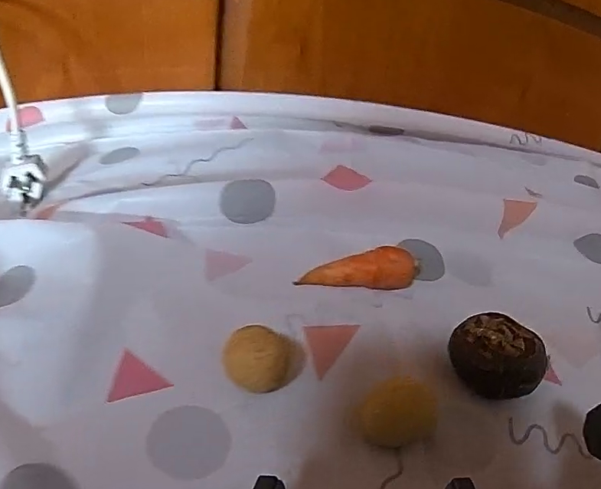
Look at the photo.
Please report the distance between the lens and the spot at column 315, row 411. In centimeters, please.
16.8
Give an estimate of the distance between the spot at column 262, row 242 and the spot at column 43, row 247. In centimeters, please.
11.7
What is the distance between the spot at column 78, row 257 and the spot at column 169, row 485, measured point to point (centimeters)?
12.6
